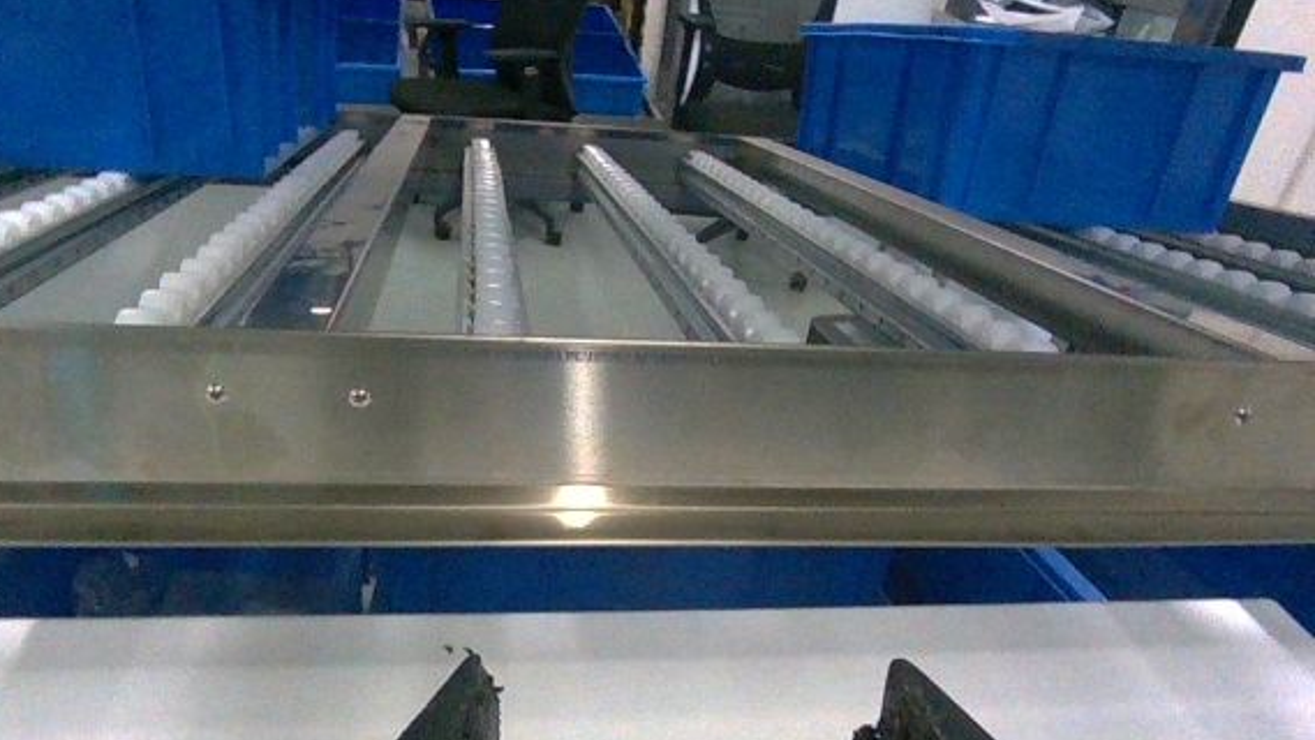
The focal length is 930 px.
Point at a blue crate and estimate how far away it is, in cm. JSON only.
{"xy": [994, 121], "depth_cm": 88.1}
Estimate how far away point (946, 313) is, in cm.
59.3
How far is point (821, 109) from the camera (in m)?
1.20
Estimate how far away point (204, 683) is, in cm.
44.2
